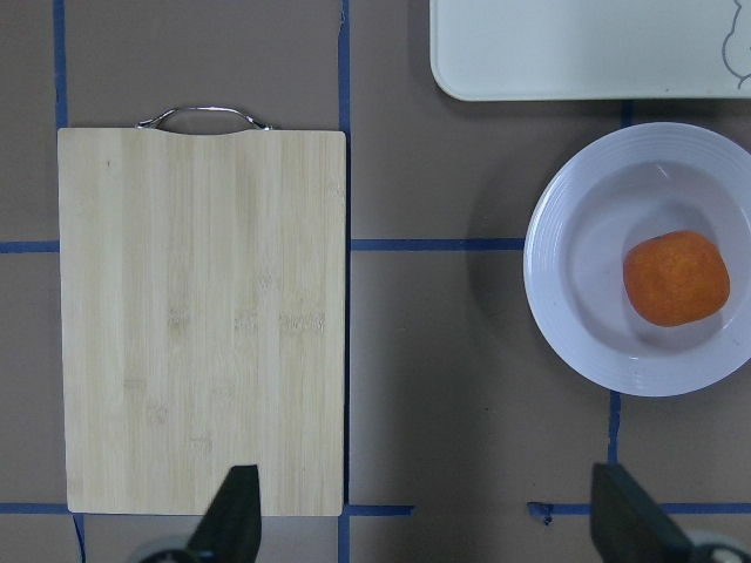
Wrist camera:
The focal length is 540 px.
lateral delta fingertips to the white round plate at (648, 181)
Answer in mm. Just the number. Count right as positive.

210

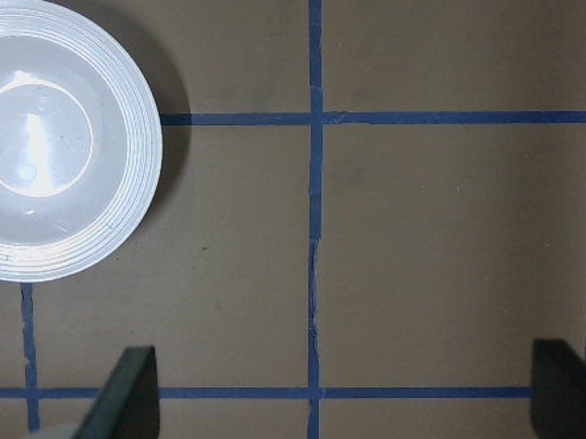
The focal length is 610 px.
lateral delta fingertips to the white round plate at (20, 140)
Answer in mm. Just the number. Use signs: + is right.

-236

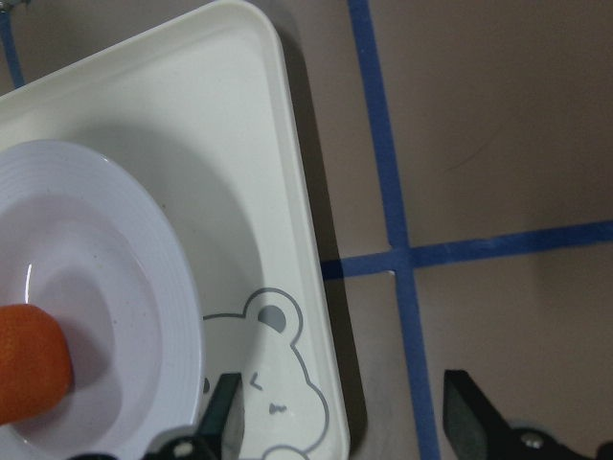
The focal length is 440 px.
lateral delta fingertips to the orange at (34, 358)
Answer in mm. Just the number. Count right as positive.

-170

